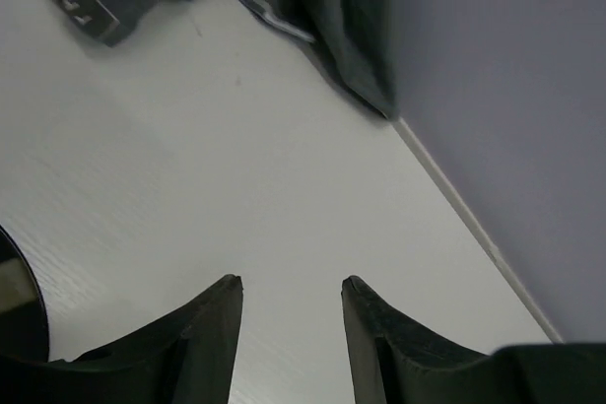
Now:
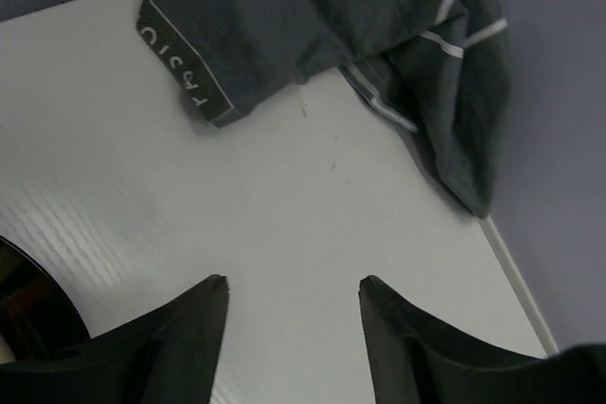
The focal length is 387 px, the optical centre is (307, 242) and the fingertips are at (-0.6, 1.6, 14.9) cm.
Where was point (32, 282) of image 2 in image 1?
out of view
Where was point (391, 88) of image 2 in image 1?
[283, 2]
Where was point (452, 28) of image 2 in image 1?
out of view
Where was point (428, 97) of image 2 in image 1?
[315, 1]
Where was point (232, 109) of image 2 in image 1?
[117, 24]
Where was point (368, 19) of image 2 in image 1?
out of view
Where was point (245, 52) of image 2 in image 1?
out of view
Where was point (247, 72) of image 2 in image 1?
out of view
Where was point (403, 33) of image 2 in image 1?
out of view
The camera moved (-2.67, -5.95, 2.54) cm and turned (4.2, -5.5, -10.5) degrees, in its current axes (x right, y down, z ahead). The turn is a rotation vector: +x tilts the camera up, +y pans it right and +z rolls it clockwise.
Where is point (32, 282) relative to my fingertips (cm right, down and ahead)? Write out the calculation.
In image 1: out of view, so can't triangulate
Depth ≈ 19.4 cm
Right of the camera ≈ -14.0 cm
Down from the camera ≈ 2.0 cm
From the fingertips = (right, down, depth) − fingertips = (-14.0, 2.0, 19.4) − (-0.6, 1.6, 14.9) = (-13.4, 0.4, 4.5) cm
Between the fingers? no
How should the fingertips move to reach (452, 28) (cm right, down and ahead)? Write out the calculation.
In image 1: out of view, so can't triangulate
Depth ≈ 28.6 cm
Right of the camera ≈ 10.9 cm
Down from the camera ≈ -16.0 cm
From the fingertips = (right, down, depth) − fingertips = (10.9, -16.0, 28.6) − (-0.6, 1.6, 14.9) = (11.5, -17.6, 13.7) cm
Between the fingers? no
